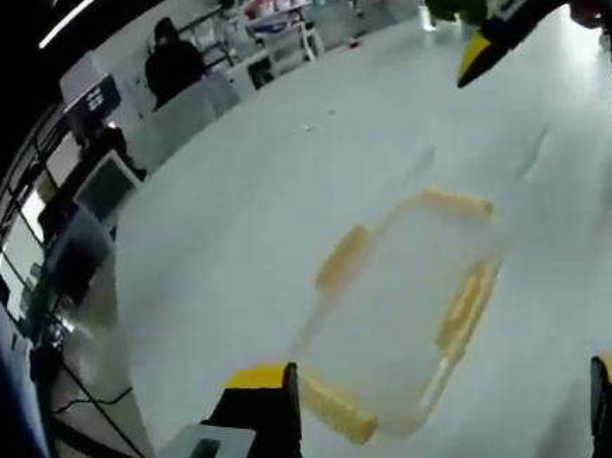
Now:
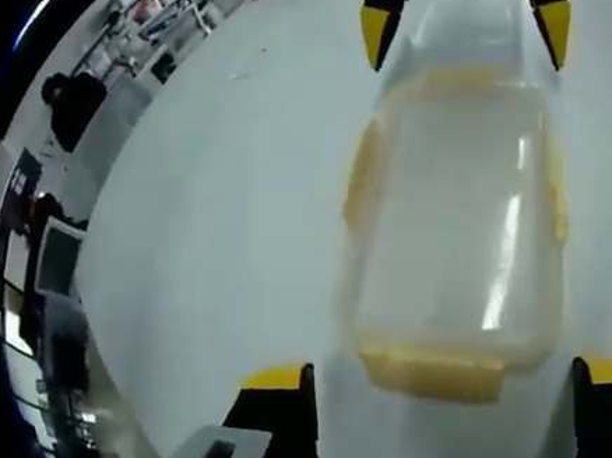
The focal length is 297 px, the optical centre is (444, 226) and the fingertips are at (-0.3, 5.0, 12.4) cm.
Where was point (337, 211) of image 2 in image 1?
[312, 277]
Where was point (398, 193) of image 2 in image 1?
[368, 278]
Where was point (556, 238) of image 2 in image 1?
[447, 352]
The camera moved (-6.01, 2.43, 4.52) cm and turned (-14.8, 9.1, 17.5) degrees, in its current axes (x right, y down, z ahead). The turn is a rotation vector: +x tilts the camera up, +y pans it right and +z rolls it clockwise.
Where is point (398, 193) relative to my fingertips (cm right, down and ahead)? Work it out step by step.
Same point in image 1: (368, 278)
Lens distortion: small
Corrected for the turn = (368, 278) rotated by (14.8, -9.1, -17.5) degrees = (326, 231)
Shift in x = 326 - 398 = -72 px
Pixels from centre = 326 - 444 = -118 px
Depth = (focal length * move right - pixels from centre * move ahead) / shift = (297 * (-6.01) - (-118) * 4.52) / (-72) = (-1784.97 - (-533.36)) / (-72) = -1251.61 / (-72) = 17.4 cm
Right of the camera = (x - centre x) * depth / focal length = (398 - 444) * 17.4 / 297 = -2.7 cm
Down from the camera = (y - centre y) * depth / focal length = (193 - 226) * 17.4 / 297 = -1.9 cm
From the fingertips = (right, down, depth) - fingertips = (-2.7, -1.9, 17.4) - (-0.3, 5.0, 12.4) = (-2.4, -6.9, 5.0) cm
Would the fingertips close on that exact spot? no
